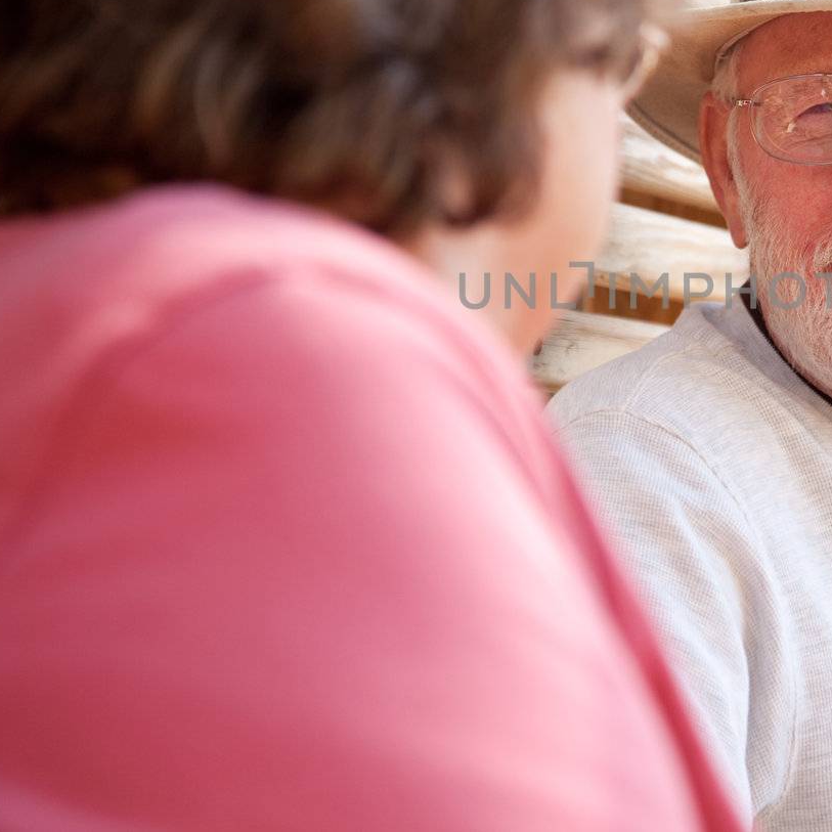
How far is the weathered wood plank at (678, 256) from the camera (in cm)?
151.5
